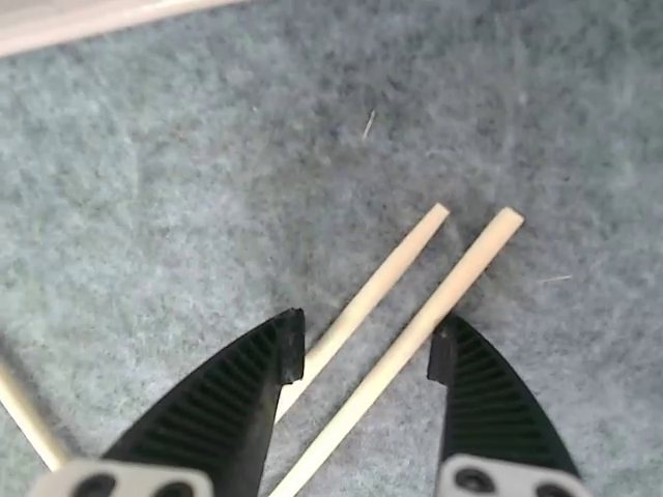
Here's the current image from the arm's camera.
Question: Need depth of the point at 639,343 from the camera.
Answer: Estimated at 0.127 m.

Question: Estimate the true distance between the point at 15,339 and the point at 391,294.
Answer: About 0.130 m, straight-line.

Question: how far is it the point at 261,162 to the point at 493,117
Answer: I'd say 0.060 m.

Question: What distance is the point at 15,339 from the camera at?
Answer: About 0.162 m.

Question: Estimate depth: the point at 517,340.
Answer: Depth: 0.132 m.

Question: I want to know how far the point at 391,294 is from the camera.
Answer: 0.134 m from the camera.

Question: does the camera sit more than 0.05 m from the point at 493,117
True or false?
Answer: true

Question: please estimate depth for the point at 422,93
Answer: Around 0.115 m.

